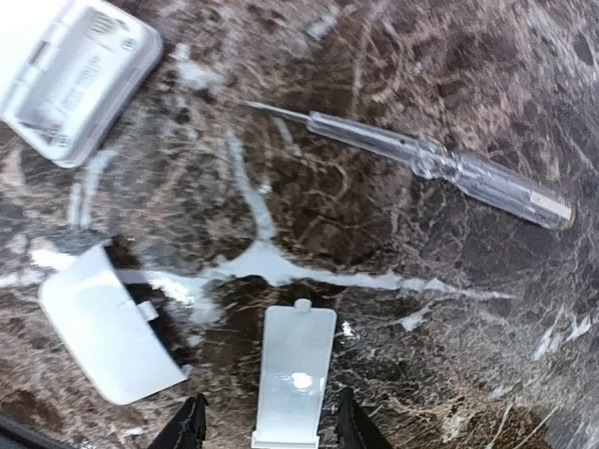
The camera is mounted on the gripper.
What is the lateral distance, with direction, from the gripper tips to the small white cover at pixel (300, 330)? A rough figure will do. Tell me briefly.
Answer: For the small white cover at pixel (300, 330): 0.01 m to the right.
For the hand to aim right at the small white cover at pixel (300, 330), up or down according to its camera? Tell me briefly.
Answer: Up, as the camera sees it.
Does the ray from the fingers go within 0.04 m of the screwdriver? Yes or no?
Answer: no
